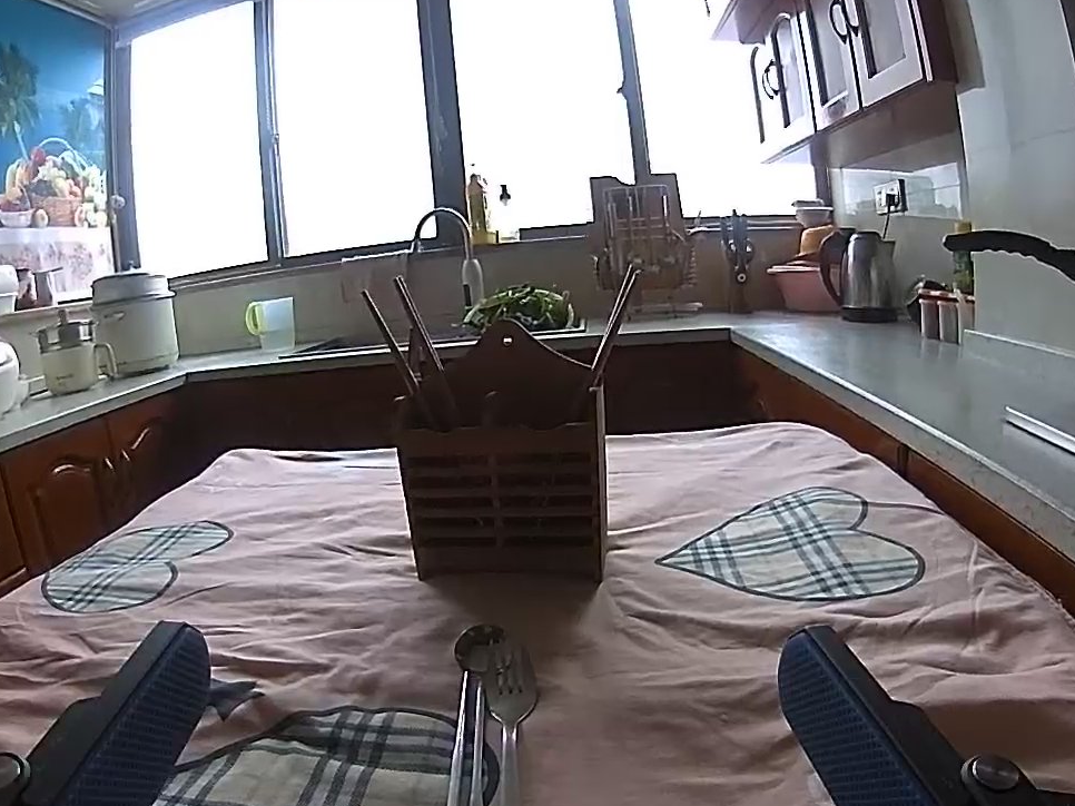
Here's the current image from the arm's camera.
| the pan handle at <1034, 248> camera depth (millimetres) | 527 |
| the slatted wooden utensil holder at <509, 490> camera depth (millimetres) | 489 |
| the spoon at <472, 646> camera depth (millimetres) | 391 |
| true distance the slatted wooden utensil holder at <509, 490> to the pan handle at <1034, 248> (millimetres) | 596 |
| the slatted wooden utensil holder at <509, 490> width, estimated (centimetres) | 14.8 |
